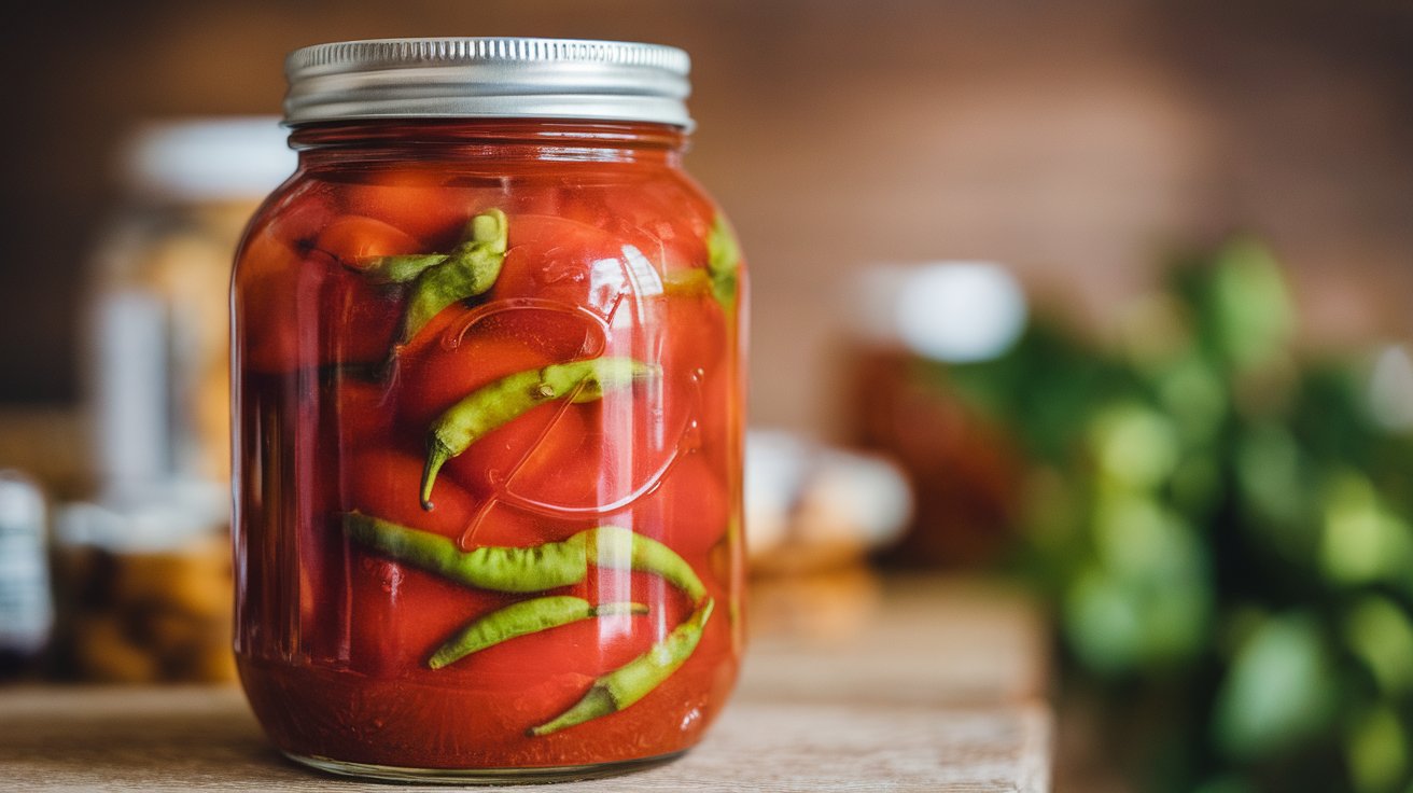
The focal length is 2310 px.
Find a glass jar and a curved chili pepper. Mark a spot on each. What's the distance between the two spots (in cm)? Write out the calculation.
Glass jar: at (486, 418), depth ≈ 47.5 cm
Curved chili pepper: at (525, 560), depth ≈ 47.6 cm
Difference across the image ≈ 3.0 cm
Depth difference = 47.6 - 47.5 = 0.1 cm
Distance = sqrt(difference across the image^2 + depth difference^2) = sqrt(3.0^2 + 0.1^2) = 3.0 cm
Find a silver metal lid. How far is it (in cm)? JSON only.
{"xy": [488, 81], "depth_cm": 48.6}
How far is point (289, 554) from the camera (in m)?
0.496
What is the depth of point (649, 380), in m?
0.493
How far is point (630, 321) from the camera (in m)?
0.488
